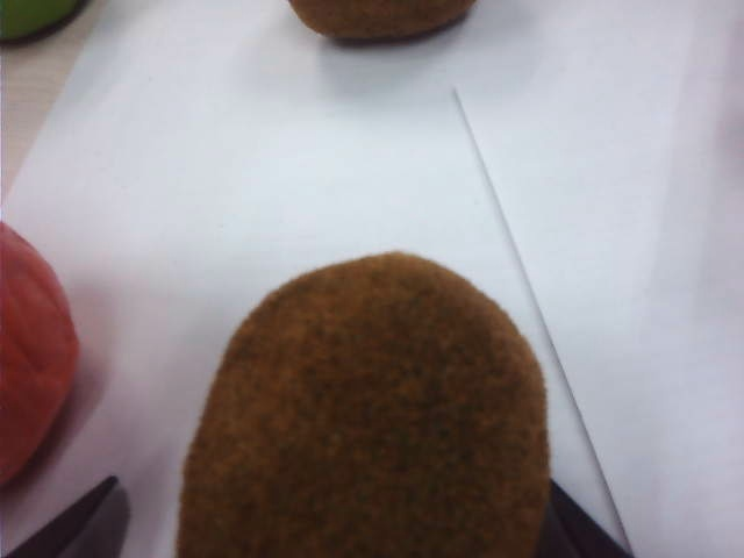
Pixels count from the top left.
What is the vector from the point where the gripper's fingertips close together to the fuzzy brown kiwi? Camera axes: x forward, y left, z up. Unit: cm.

(-2.4, -0.8, 1.8)

